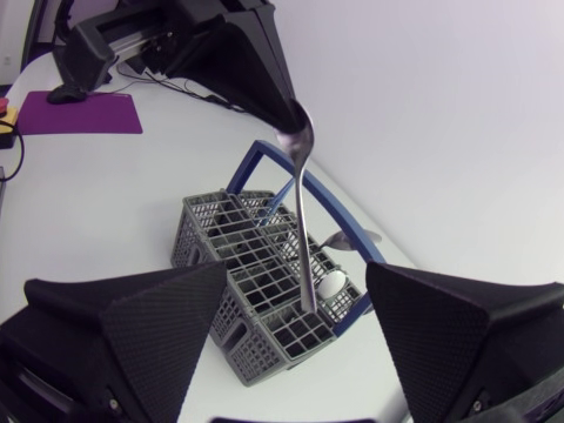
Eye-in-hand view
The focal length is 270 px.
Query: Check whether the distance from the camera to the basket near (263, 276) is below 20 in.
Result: yes
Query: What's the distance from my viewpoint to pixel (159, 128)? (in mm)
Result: Roughly 617 mm from the viewpoint.
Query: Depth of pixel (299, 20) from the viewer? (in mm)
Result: 880 mm.
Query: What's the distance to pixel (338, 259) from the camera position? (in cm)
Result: The depth is 55.7 cm.
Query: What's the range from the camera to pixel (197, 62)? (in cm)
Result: Roughly 12.2 cm.
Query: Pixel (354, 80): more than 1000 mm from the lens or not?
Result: no
